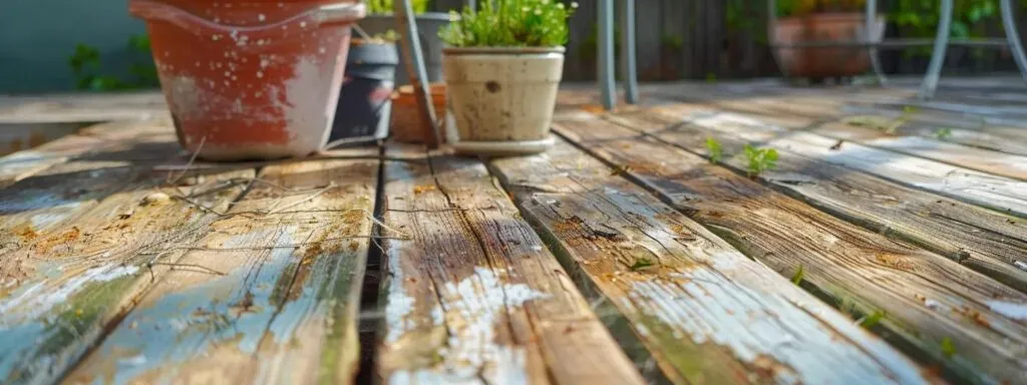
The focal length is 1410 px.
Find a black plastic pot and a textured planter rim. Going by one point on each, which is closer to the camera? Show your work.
Black plastic pot: pixel (366, 93), depth ≈ 214.2 cm
Textured planter rim: pixel (502, 50), depth ≈ 185.2 cm
Compare the depths: 185.2 < 214.2
Answer: textured planter rim
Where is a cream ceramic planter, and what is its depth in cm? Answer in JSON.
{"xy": [503, 94], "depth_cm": 186.7}
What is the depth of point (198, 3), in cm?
178.7
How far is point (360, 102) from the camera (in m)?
2.145
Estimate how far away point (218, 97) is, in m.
1.825
